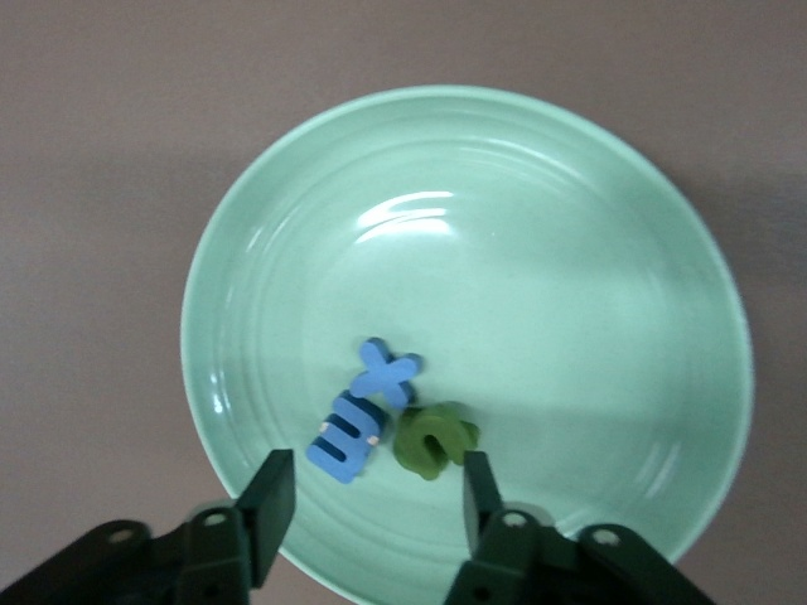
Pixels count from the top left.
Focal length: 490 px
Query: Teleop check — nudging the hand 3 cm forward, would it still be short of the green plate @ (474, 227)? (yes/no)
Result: no
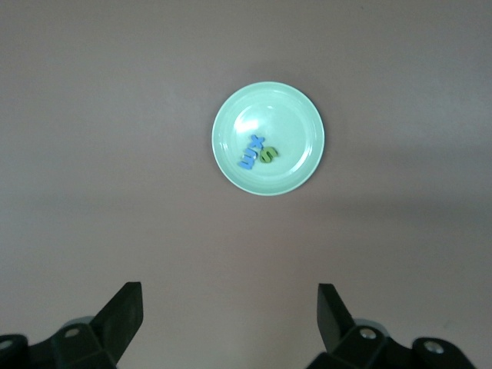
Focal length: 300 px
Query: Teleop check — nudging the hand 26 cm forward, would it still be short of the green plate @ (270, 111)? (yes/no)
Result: yes
